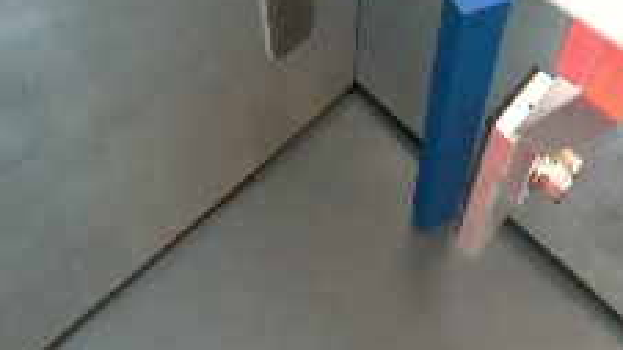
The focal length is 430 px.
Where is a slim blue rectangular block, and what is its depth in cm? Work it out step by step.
Pixel: (461, 100)
Opposite edges: (427, 97), (484, 106)
Size in the image = √((484 − 427)² + (106 − 97)²) = 58 px
True size ≈ 3.6 cm
Depth = focal length × true size ÷ size in the image = 430 × 3.6 ÷ 58 = 26.7 cm
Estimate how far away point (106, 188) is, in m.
0.305
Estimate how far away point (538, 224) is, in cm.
32.6
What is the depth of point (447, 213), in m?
0.338
